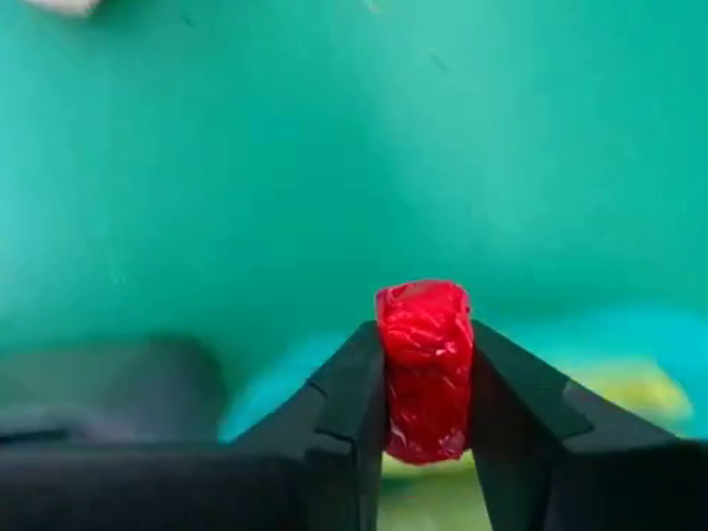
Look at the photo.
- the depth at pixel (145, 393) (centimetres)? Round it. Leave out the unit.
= 17
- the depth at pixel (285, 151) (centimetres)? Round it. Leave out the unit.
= 19
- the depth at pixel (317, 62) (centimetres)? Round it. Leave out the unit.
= 19
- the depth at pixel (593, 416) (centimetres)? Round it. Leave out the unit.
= 6
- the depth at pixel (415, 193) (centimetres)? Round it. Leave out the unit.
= 20
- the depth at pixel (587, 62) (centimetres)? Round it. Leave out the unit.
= 18
